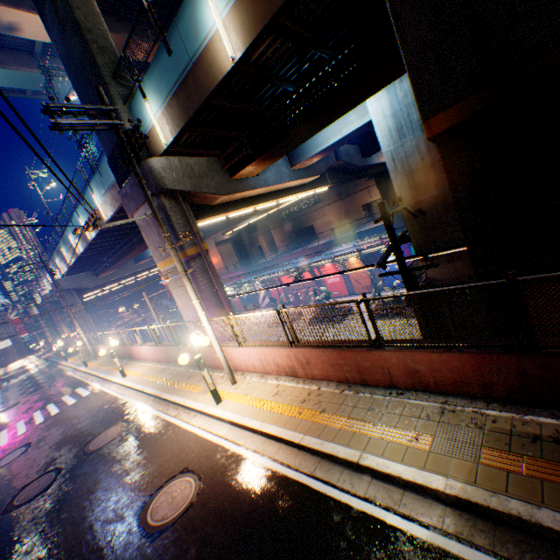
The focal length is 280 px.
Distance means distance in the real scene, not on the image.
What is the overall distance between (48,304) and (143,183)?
5073 centimetres

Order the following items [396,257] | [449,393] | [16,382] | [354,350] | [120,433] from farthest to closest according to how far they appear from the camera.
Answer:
[16,382], [120,433], [396,257], [354,350], [449,393]

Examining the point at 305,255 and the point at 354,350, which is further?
the point at 305,255

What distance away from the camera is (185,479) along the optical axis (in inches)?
254

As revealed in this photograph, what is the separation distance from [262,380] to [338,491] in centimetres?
467

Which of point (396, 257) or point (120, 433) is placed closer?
point (396, 257)

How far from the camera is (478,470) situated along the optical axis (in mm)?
4008

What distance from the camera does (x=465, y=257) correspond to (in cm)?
1431

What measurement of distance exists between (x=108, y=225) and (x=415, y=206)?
1409 centimetres

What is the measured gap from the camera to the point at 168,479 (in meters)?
6.66

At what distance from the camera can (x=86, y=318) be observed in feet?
120

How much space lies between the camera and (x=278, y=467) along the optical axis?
572 centimetres

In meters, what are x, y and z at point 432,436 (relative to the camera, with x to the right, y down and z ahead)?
(2.62, 2.68, 4.80)

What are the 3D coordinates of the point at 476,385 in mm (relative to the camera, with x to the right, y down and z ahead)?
(3554, 1908, 5066)

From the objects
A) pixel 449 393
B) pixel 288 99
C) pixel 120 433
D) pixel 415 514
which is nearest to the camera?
pixel 415 514

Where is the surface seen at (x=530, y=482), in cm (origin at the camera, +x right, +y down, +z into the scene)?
(324, 262, 362)

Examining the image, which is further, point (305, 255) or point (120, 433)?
point (305, 255)

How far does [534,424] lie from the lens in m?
4.31

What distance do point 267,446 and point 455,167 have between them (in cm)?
711

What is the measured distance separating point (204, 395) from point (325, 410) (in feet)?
16.2

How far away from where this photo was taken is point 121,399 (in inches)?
520

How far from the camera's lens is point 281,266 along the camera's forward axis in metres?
29.8

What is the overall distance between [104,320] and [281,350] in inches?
2737
